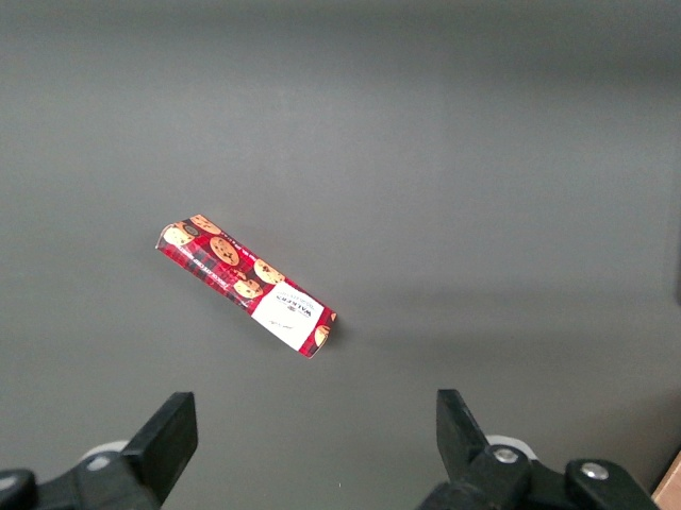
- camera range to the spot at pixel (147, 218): 0.542 metres.
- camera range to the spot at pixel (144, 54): 0.506 metres.
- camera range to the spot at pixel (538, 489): 0.094 metres.
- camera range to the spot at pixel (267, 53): 0.506 metres.
